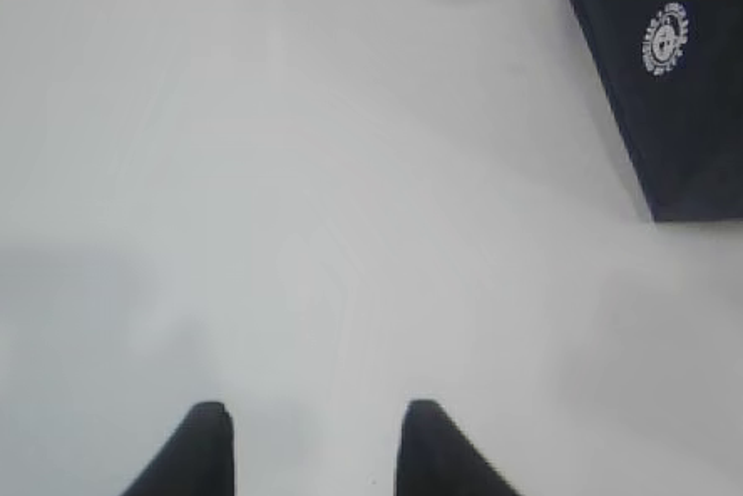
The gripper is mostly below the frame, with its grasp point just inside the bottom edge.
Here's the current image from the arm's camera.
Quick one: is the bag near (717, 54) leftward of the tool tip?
No.
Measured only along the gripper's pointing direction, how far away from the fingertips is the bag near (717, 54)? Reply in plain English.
Around 275 millimetres to go.
